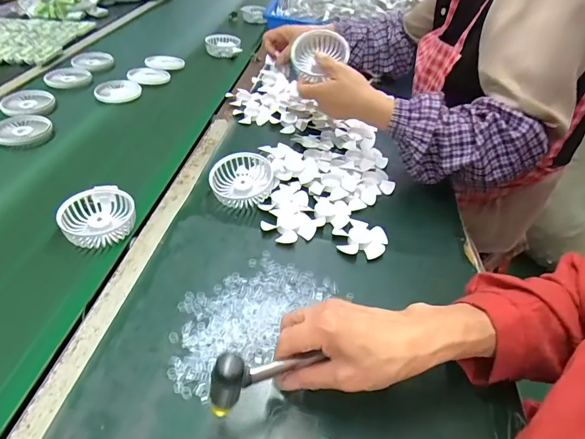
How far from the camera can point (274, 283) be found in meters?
0.449

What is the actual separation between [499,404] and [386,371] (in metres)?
0.161

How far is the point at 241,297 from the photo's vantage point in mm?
426

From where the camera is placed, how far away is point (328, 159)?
0.650 metres

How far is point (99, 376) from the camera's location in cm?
35.5

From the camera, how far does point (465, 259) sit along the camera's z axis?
51.6 centimetres

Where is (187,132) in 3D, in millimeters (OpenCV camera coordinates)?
(-247, -205, 921)

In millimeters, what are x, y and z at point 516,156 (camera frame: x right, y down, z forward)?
(299, -84, 523)

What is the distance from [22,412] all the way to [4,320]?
1.425 feet

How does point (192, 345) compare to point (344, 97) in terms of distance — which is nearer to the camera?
point (192, 345)

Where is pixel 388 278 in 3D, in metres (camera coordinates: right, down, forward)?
(0.118, 0.072, 0.479)

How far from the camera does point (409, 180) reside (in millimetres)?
618

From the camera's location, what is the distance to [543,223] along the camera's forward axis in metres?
1.365

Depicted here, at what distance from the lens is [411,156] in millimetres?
576

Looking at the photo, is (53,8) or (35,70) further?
(53,8)

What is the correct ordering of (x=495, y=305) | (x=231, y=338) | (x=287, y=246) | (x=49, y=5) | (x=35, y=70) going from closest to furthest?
(x=495, y=305), (x=231, y=338), (x=287, y=246), (x=35, y=70), (x=49, y=5)

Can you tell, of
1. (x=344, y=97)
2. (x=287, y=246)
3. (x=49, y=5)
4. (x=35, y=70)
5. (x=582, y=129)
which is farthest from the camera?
(x=49, y=5)

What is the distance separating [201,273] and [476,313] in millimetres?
290

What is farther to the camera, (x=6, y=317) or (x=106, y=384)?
(x=6, y=317)

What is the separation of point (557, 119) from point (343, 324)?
17.07 inches

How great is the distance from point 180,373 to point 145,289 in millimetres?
112

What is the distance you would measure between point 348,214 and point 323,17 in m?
0.716

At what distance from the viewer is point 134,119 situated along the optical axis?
0.820m
